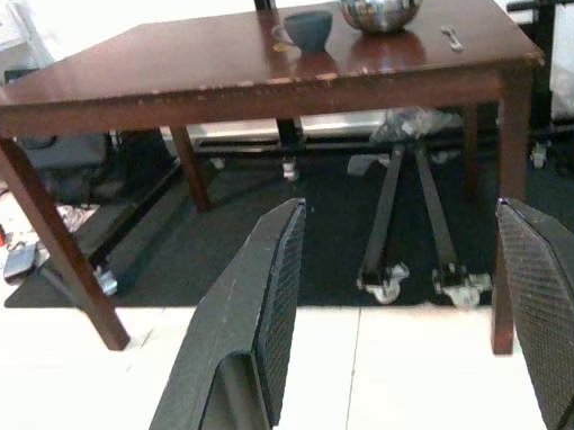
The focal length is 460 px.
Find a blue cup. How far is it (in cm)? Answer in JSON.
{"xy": [308, 28], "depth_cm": 77.6}
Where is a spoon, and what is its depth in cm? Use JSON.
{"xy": [450, 35], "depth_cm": 78.8}
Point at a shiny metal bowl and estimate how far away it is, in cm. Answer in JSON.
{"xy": [380, 6], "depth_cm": 81.5}
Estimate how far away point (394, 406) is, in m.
0.883
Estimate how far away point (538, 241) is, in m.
0.088
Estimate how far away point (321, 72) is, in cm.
71.2
